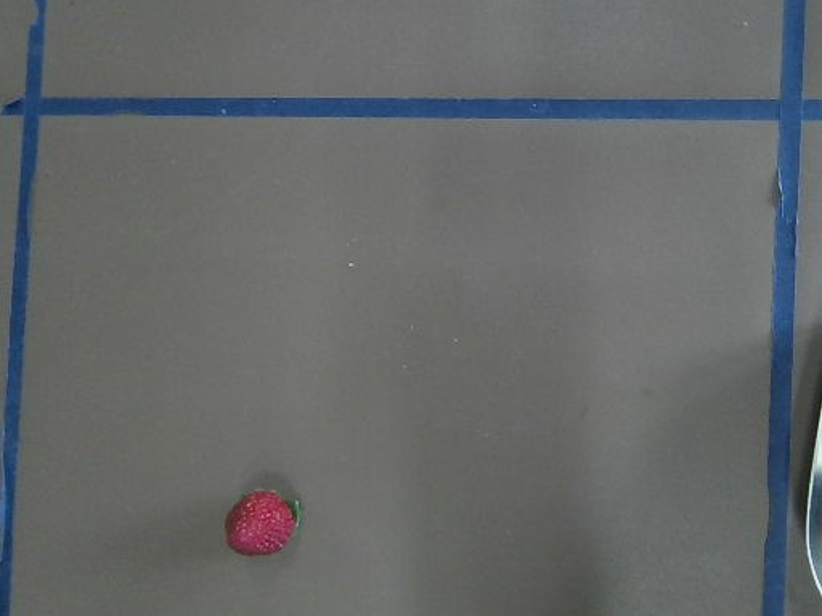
> If the gripper fingers can only open to 8.4 cm, is the strawberry seen at (262, 523) too wide to fit between them? Reply YES or NO.
NO
> Which way must the strawberry seen at (262, 523) move to be centred horizontally in the photo, right or left?
Right
